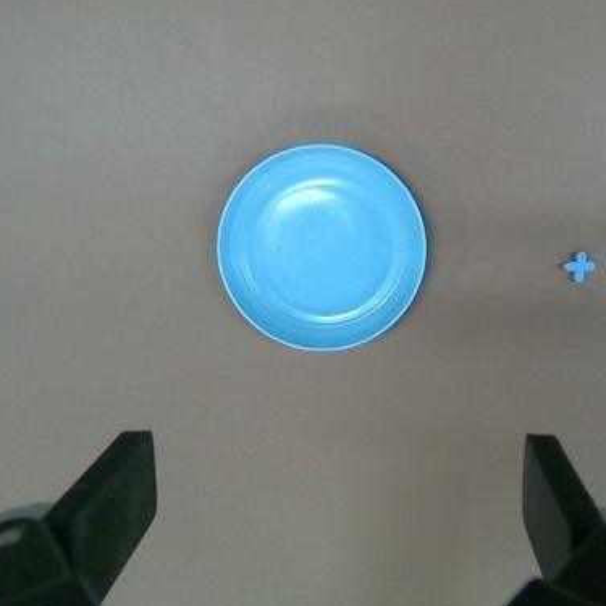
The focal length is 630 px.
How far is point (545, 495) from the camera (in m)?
0.130
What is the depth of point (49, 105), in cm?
60.5
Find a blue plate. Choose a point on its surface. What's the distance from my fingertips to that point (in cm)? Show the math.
Where the fingertips would meet: at (339, 470), depth ≈ 16.4 cm
Blue plate: at (320, 249), depth ≈ 61.7 cm
Ahead = object depth - fingertip depth = 61.7 - 16.4 = 45.3 cm
Right of the fingertips ≈ -4.6 cm
Down from the fingertips ≈ -4.6 cm
Total distance = √(ahead² + right² + down²) = √(45.3² + (-4.6)² + (-4.6)²) = 45.8 cm
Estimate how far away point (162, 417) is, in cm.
64.5
